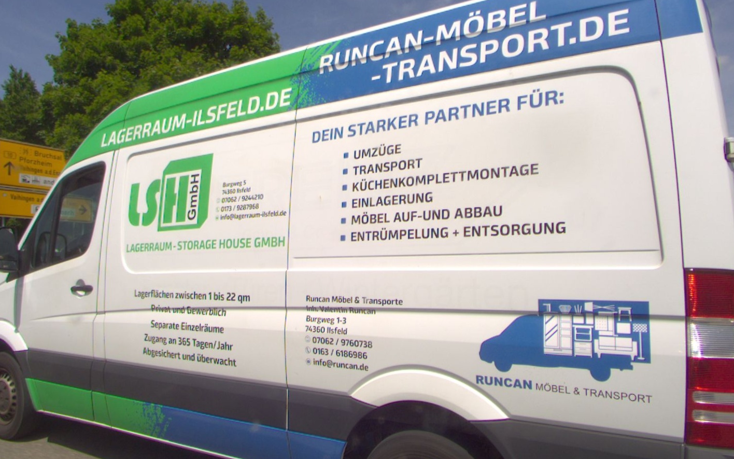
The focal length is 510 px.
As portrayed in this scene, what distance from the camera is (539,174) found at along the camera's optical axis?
6.86ft

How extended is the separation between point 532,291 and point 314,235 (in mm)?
1078

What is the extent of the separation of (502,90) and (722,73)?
2.48 ft

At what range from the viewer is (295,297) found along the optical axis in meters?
2.53

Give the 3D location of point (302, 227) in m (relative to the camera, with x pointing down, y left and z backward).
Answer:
(-0.01, 0.33, -2.61)

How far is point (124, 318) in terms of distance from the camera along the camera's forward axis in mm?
3178

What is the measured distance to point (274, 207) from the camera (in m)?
2.68

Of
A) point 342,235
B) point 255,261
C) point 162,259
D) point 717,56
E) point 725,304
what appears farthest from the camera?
point 162,259

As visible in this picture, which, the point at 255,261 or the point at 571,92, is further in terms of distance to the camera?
the point at 255,261

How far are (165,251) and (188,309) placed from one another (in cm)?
41

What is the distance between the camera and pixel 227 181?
2911 mm

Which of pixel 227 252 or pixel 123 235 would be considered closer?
pixel 227 252

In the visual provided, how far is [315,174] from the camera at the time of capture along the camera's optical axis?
8.62 ft

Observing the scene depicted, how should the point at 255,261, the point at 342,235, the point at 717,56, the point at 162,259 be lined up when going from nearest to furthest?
the point at 717,56 < the point at 342,235 < the point at 255,261 < the point at 162,259

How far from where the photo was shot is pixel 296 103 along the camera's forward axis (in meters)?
2.74

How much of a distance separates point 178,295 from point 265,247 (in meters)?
0.67

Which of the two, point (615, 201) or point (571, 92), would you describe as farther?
point (571, 92)

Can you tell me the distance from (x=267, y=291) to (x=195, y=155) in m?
1.03

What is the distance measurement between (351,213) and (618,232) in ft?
3.75

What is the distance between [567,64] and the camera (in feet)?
7.02

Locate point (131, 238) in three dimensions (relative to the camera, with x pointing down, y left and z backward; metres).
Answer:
(0.06, 1.54, -3.21)

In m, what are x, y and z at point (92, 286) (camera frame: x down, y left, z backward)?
(0.37, 1.89, -3.35)

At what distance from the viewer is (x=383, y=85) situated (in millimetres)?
2521
